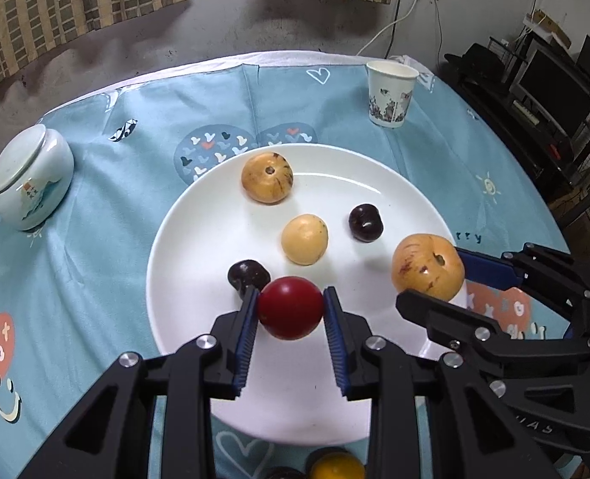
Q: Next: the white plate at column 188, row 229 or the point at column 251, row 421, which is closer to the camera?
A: point at column 251, row 421
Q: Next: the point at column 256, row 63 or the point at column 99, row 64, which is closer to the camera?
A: point at column 256, row 63
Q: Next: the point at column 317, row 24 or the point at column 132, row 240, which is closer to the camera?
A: point at column 132, row 240
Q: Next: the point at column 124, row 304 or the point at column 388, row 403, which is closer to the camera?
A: point at column 388, row 403
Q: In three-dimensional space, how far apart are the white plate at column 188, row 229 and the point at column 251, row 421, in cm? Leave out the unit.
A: 15.1
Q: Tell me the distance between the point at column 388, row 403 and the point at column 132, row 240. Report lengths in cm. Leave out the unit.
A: 23.8
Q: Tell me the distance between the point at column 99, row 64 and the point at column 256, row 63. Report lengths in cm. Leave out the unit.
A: 71.6
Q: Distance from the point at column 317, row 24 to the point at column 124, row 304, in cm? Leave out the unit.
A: 100.0
